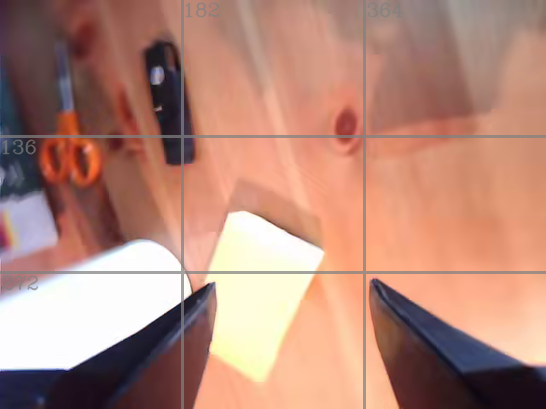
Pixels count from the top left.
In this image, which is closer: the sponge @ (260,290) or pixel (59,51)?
sponge @ (260,290)

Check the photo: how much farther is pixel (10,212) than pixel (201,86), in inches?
2.2

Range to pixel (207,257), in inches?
10.0

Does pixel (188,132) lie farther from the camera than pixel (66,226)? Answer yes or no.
no

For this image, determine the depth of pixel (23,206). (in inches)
11.4

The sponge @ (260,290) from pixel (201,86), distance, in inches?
4.8

